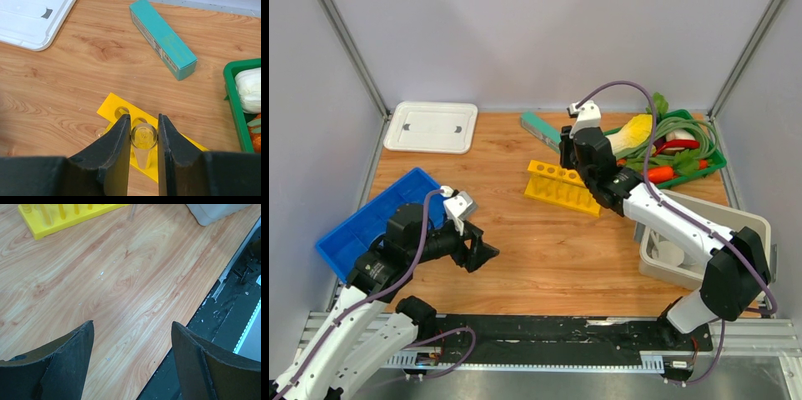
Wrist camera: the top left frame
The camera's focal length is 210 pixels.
The distance of the surface at column 62, row 138 from the yellow holed rack located at column 115, row 109 is about 6.0 inches.
Relative to the camera, the surface at column 180, row 4 sits at a depth of 19.4 inches.
Relative to the camera, the yellow holed rack located at column 115, row 109 sits at a depth of 12.5 inches.
From the viewpoint of this photo, the surface at column 249, row 129 is 12.3 inches away.
The range from the camera to the surface at column 222, row 79 is 15.8 inches.
Compared with the surface at column 62, row 138, the surface at column 69, row 53 is farther from the lens by 2.8 inches.
